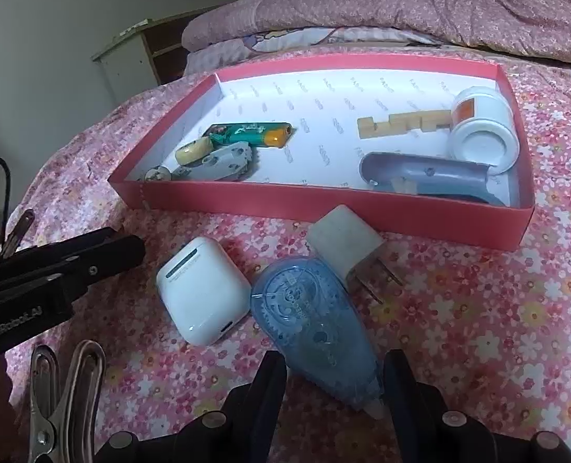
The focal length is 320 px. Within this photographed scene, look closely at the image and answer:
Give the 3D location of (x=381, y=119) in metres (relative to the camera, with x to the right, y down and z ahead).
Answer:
(0.068, -0.085, 0.221)

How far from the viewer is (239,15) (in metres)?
0.73

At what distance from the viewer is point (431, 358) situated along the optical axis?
0.11 metres

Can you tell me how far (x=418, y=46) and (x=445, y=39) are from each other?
0.07 m

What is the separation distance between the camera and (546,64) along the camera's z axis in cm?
42.4

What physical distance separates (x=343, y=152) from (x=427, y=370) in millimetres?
146

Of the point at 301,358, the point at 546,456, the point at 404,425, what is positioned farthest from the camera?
the point at 301,358

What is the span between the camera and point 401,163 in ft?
0.52

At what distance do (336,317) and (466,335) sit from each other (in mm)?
56

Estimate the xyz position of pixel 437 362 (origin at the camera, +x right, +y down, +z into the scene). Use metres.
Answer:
(0.060, 0.052, 0.110)

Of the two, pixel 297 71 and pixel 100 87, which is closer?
pixel 297 71

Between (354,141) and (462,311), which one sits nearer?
(462,311)

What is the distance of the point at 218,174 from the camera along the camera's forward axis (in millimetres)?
218

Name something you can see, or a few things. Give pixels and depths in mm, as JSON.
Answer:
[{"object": "correction tape dispenser", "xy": [315, 328], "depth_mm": 124}]

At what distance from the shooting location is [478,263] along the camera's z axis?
0.425ft

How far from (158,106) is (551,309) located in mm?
475

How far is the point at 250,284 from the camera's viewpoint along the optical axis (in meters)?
0.16

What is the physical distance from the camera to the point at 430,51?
421 mm
